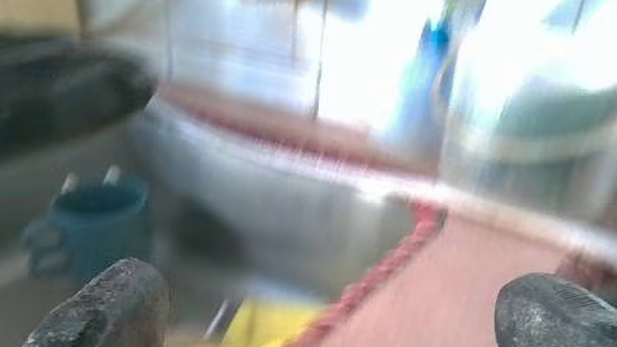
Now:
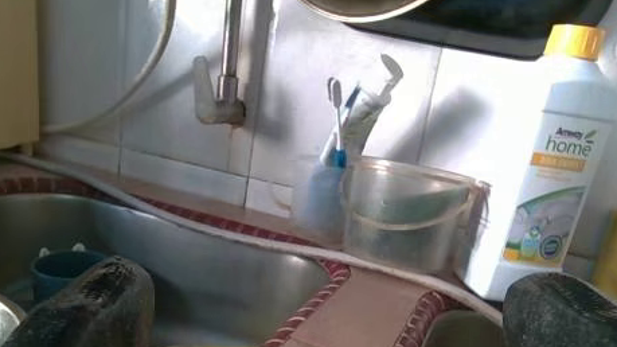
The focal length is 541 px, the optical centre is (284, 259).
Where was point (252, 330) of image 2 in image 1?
[320, 279]
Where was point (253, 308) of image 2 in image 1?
[320, 254]
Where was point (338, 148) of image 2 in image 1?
[437, 19]
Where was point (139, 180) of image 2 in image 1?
[191, 82]
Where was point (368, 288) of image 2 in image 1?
[471, 249]
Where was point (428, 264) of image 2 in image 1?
[577, 202]
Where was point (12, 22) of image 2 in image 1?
out of view
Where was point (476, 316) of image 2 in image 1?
out of view
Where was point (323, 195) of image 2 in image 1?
[414, 94]
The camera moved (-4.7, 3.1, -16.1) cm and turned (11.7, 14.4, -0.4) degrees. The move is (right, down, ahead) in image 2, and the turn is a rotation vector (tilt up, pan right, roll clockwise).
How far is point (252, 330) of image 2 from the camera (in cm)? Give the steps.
Match in image 1: (320, 279)
Lens distortion: small
Corrected for the turn = (320, 279) rotated by (-11.7, -14.4, 0.4) degrees = (181, 394)
Parallax in x = 181 - 252 = -71 px
Pixels from centre = 181 - 284 = -103 px
Depth = (focal length * move right - pixels from centre * move ahead) / parallax = (541 * (-4.7) - (-103) * (-16.1)) / (-71) = (-2542.7 - 1658.3) / (-71) = -4201 / (-71) = 59.2 cm
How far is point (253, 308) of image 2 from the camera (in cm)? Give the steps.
Match in image 1: (320, 254)
Lens distortion: small
Corrected for the turn = (320, 254) rotated by (-11.7, -14.4, 0.4) degrees = (181, 367)
Parallax in x = 181 - 253 = -72 px
Pixels from centre = 181 - 284 = -103 px
Depth = (focal length * move right - pixels from centre * move ahead) / parallax = (541 * (-4.7) - (-103) * (-16.1)) / (-72) = (-2542.7 - 1658.3) / (-72) = -4201 / (-72) = 58.3 cm
